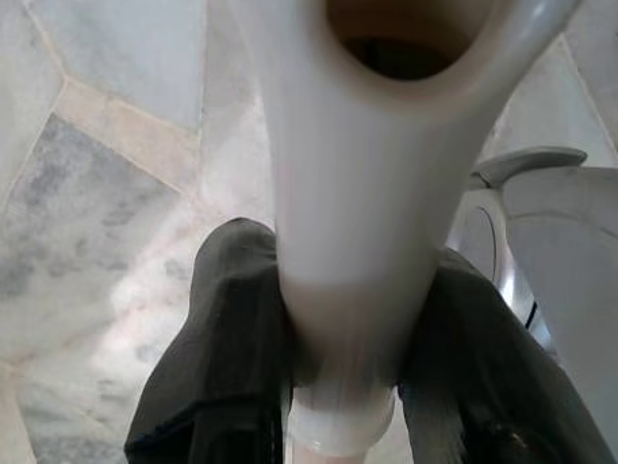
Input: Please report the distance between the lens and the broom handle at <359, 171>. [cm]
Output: 5.6
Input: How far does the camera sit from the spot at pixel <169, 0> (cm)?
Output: 62.6
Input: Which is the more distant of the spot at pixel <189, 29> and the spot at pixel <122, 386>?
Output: spot at pixel <122, 386>
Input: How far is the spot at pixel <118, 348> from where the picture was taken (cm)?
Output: 72.1
